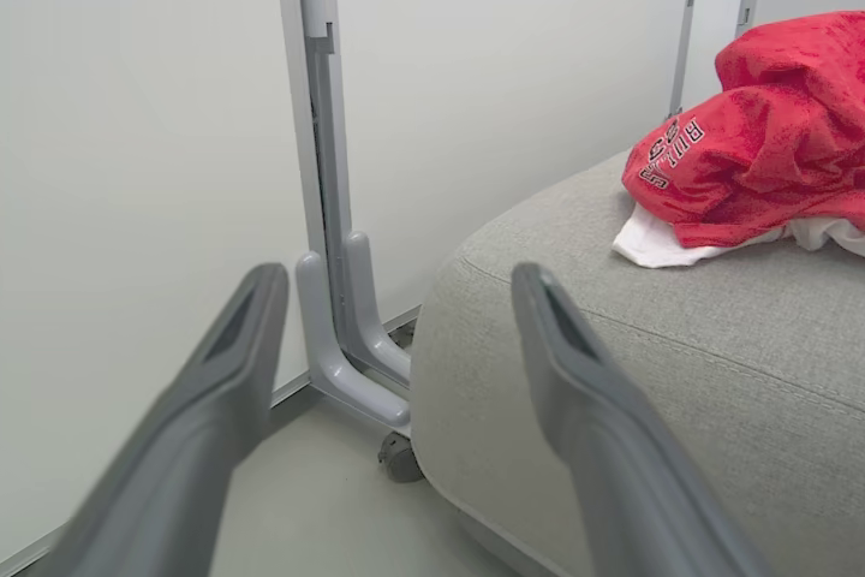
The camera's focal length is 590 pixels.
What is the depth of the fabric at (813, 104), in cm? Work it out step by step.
Real size ≈ 15.3 cm
Edge pixels: (811, 16), (817, 247)
Size in the image = √((817 - 811)² + (247 - 16)²) = 231 px
Distance = focal length · real size / size in the image = 590 · 15.3 / 231 = 39.1 cm
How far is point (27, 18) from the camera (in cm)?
44.7
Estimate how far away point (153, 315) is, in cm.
58.9
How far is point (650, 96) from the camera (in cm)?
144.0
